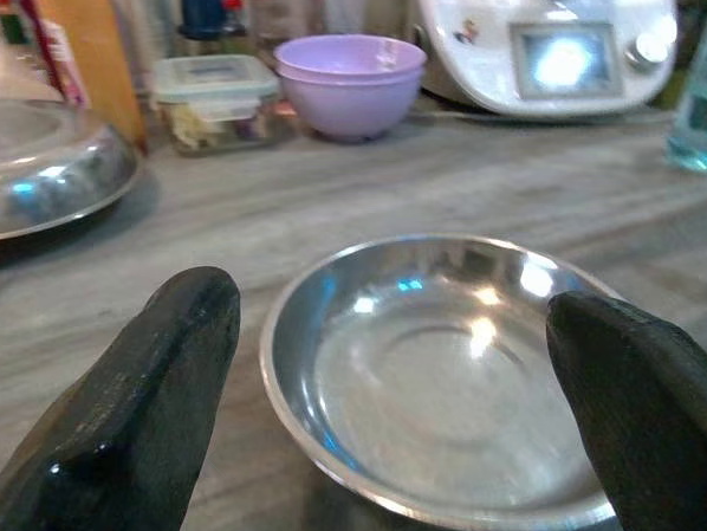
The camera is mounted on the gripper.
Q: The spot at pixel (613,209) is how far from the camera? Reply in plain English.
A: Approximately 33.2 centimetres.
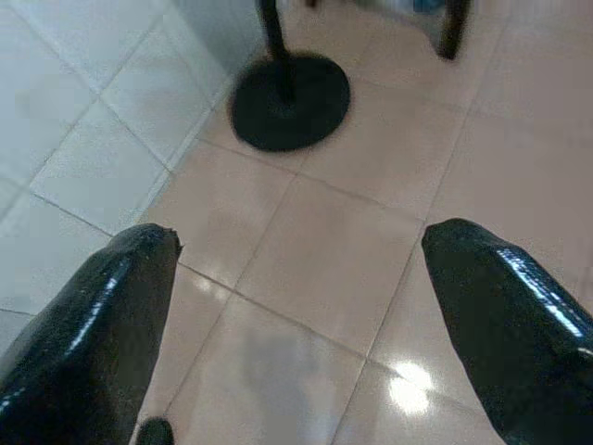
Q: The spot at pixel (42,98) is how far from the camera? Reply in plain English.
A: Approximately 54.3 centimetres.
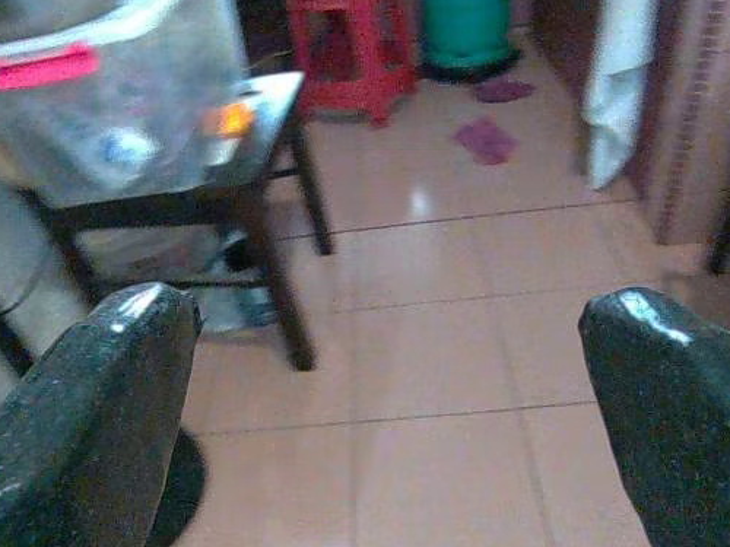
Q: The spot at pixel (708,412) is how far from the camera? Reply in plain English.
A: Approximately 6.8 centimetres.
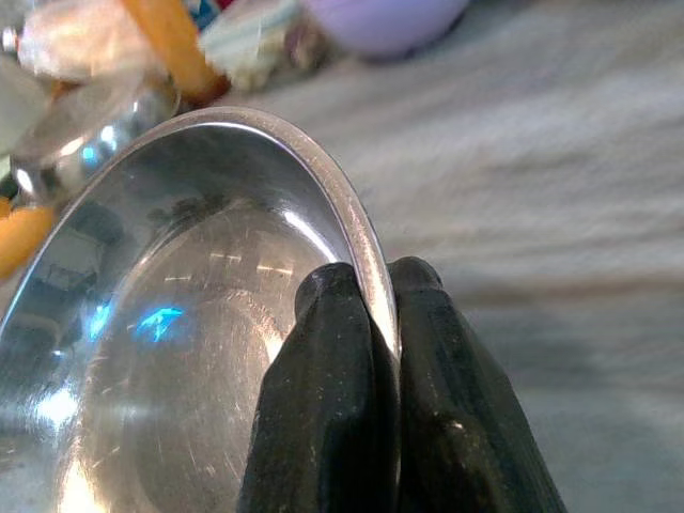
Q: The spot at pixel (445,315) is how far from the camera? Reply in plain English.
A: Approximately 7.0 centimetres.
